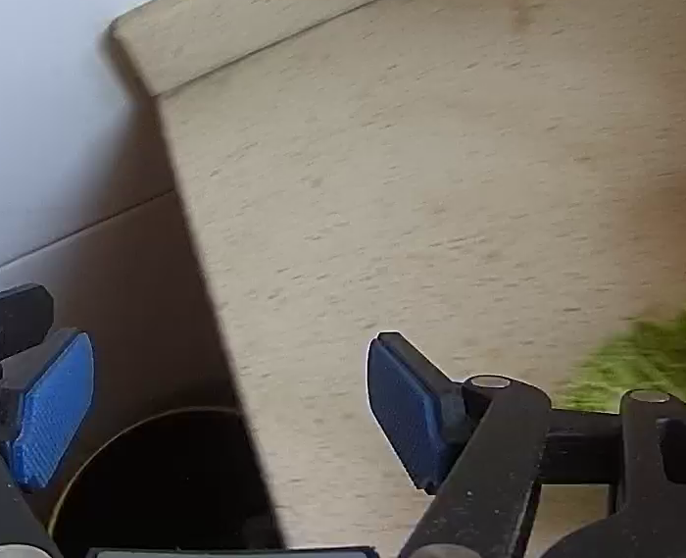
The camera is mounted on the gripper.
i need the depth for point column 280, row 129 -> Somewhere near 30.1 centimeters.
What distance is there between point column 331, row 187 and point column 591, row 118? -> They're about 10.5 centimeters apart.
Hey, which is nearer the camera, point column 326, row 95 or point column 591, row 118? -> Point column 591, row 118, I think.
